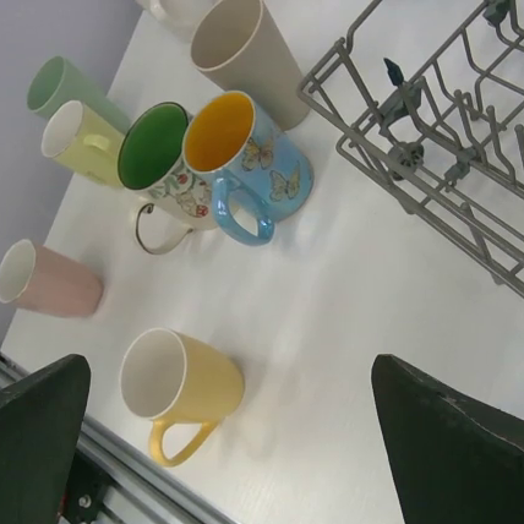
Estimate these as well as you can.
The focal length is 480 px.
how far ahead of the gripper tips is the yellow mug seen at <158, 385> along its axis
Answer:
Approx. 14.8cm.
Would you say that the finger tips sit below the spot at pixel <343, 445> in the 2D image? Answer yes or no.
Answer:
No.
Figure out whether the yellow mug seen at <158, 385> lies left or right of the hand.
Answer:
Pretty sure it's left.
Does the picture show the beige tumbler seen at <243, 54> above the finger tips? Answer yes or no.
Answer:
Yes.
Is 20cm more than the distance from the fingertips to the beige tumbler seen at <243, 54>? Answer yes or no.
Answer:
No.
